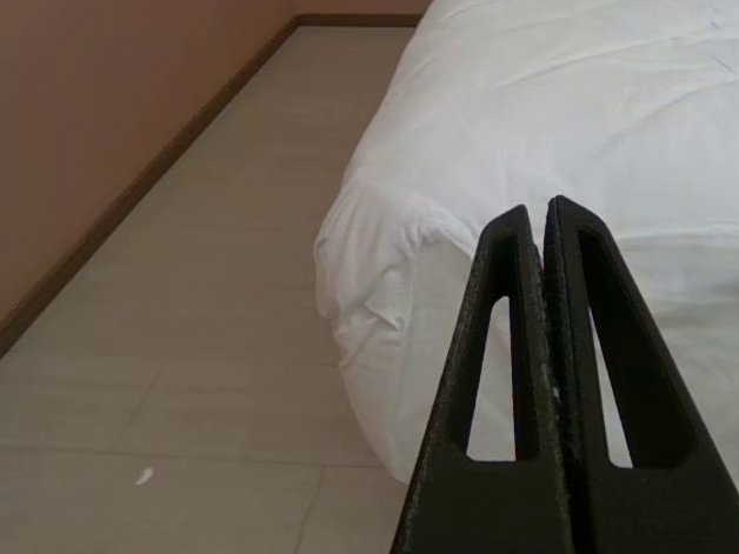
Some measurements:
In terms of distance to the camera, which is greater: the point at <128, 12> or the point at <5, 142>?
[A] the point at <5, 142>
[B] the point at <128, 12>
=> [B]
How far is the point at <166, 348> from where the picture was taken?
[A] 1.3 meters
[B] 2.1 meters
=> [A]
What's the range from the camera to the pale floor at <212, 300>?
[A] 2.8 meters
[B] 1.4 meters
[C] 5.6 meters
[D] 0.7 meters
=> [B]
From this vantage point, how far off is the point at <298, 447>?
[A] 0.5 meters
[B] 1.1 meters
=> [B]
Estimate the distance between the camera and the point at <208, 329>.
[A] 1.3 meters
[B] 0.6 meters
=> [A]
